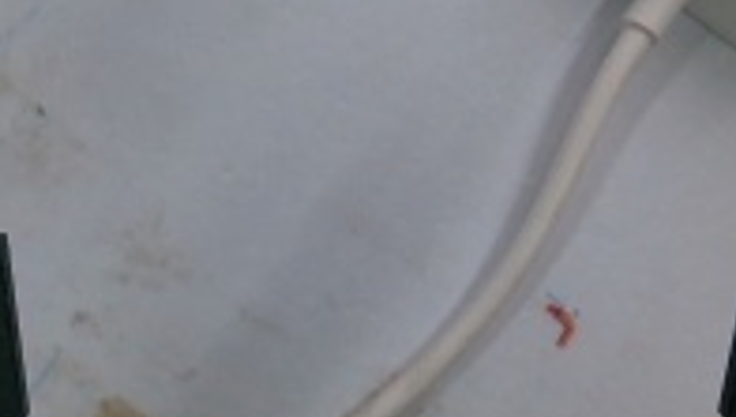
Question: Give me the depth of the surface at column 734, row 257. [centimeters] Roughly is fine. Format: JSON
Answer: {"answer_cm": 22}

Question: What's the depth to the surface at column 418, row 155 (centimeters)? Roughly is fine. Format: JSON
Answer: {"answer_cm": 21}

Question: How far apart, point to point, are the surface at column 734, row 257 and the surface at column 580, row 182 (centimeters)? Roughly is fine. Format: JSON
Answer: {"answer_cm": 4}

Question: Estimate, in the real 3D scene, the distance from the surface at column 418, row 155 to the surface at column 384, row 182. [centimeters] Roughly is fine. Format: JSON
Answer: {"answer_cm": 1}

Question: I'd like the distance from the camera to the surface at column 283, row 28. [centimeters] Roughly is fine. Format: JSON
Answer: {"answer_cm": 20}

